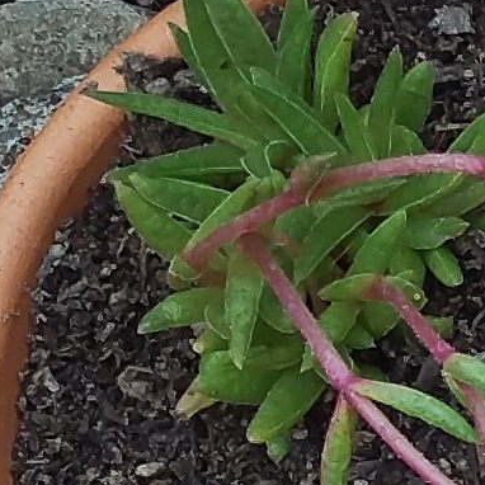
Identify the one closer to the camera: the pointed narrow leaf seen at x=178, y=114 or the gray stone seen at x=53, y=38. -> the pointed narrow leaf
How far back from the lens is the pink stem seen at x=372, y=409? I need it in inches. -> 16.8in
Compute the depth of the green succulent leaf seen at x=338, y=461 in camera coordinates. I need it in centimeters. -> 44.7cm
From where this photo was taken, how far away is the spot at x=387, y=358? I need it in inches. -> 19.7in
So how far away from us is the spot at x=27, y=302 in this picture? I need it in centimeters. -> 50.2cm
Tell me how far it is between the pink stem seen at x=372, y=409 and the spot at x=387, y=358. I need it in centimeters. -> 7.6cm
